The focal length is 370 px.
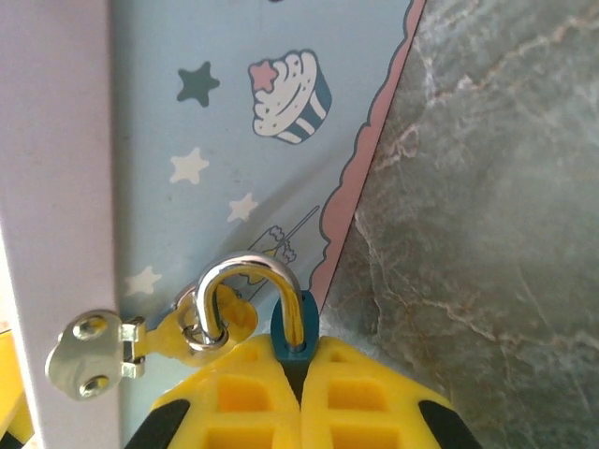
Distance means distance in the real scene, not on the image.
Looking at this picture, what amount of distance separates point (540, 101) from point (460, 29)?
0.83 inches

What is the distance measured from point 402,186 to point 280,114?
0.034 meters

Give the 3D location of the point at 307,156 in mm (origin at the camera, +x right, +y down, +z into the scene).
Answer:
(1, -13, 75)

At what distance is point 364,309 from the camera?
0.327 ft

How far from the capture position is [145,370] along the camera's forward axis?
0.270 ft

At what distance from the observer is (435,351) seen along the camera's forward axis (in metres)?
0.083

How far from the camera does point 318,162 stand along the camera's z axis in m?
0.077

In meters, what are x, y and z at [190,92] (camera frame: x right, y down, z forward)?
(-0.018, -0.020, 0.057)

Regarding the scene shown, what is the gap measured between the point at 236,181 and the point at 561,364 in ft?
0.217

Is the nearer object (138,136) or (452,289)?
(138,136)

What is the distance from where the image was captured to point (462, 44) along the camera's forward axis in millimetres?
69

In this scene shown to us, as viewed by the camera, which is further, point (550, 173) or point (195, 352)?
point (195, 352)

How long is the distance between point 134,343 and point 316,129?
57 millimetres

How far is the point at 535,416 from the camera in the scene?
0.068 metres

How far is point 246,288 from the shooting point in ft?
0.285

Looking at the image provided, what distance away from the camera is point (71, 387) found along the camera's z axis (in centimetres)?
7.3

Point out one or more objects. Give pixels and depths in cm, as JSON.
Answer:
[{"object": "padlock", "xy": [296, 335], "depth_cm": 8.2}, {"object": "silver shackle", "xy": [245, 269], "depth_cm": 7.0}]
